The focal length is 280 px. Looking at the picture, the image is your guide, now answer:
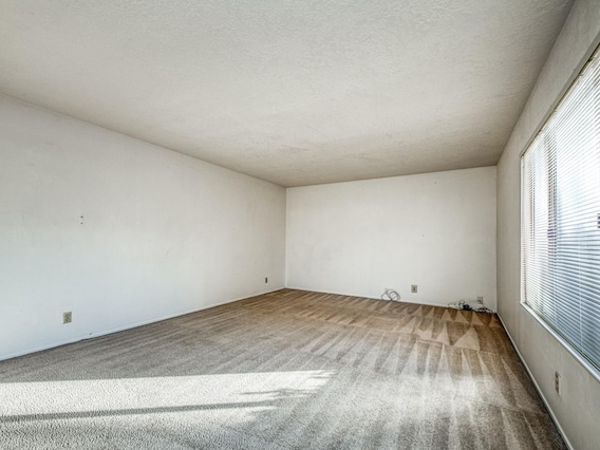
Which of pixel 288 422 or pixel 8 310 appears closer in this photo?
pixel 288 422

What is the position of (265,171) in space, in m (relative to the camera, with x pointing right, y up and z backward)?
(-0.64, 1.00, -5.34)

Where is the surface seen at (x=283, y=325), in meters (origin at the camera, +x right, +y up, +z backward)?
(-0.22, -1.38, -3.89)

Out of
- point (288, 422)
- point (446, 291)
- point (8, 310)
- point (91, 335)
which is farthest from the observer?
point (446, 291)

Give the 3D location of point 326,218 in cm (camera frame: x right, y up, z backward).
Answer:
(61, 15, -630)

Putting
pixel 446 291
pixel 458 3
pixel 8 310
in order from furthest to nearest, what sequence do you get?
pixel 446 291 → pixel 8 310 → pixel 458 3

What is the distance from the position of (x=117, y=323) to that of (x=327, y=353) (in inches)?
103

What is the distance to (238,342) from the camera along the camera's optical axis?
3.24 metres

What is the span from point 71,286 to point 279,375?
2540mm

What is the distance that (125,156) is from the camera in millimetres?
3714

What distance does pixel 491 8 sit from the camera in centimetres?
153

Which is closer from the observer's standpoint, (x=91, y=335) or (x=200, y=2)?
(x=200, y=2)

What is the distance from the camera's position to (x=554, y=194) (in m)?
1.96

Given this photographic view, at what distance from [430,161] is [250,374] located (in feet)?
13.0

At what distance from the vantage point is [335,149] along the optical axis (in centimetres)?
401

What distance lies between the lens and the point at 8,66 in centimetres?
226

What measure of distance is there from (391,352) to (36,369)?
10.9ft

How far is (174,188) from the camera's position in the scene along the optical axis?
429cm

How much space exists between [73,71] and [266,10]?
5.74 ft

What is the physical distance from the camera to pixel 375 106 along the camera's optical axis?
8.88 feet

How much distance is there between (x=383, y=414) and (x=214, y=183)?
4152mm

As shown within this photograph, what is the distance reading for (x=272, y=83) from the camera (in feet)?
7.74

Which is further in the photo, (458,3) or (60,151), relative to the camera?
(60,151)
